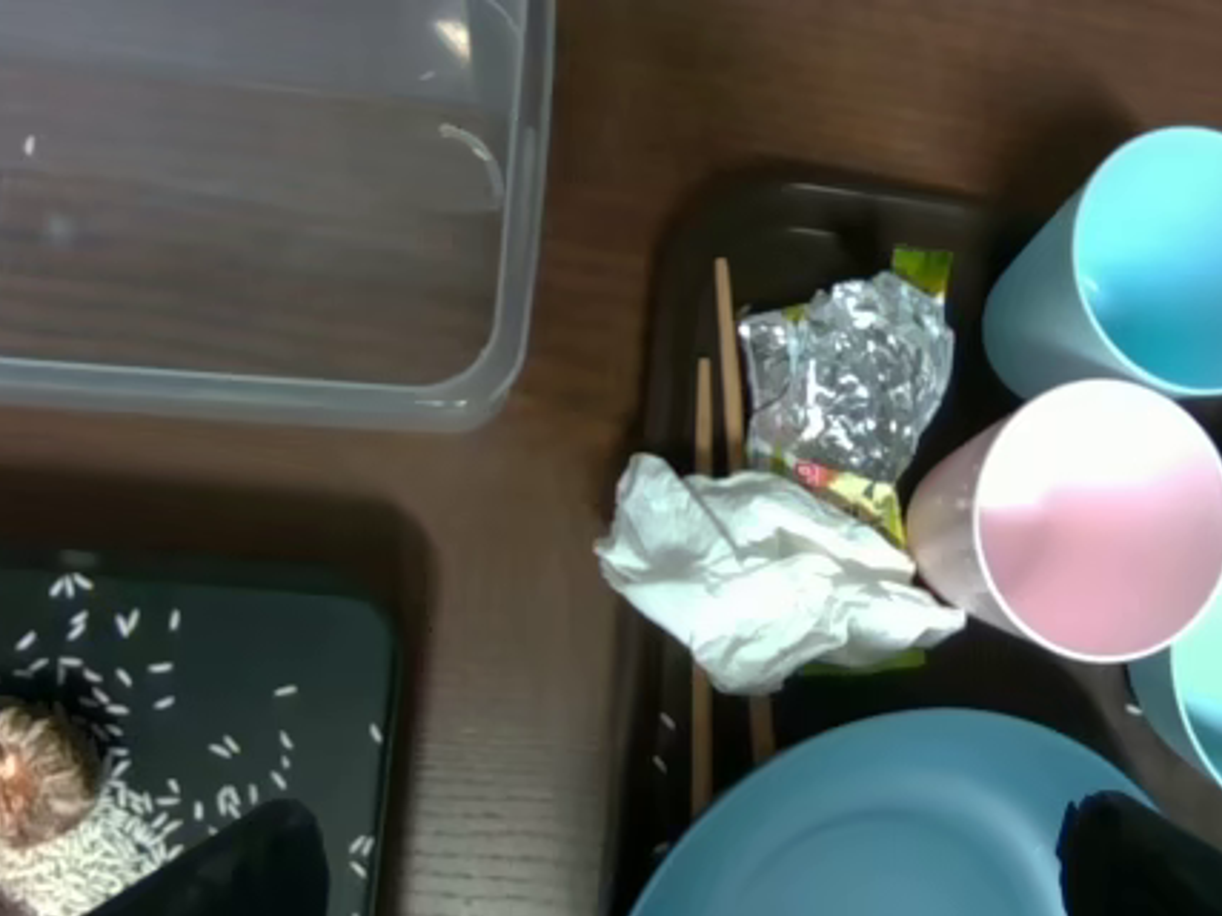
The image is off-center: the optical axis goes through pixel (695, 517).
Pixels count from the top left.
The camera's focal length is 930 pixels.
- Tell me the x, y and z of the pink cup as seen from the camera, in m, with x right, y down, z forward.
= (0.125, 0.002, 0.295)
